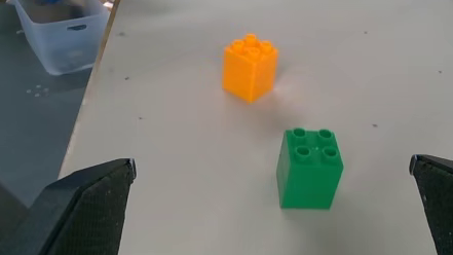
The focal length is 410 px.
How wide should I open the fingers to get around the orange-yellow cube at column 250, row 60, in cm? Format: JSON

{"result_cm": 4.0}

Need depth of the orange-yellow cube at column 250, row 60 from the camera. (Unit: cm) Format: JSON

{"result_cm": 30.2}

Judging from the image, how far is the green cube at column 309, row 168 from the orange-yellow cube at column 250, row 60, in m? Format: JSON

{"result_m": 0.112}

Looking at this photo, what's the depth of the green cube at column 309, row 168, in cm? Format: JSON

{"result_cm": 22.5}

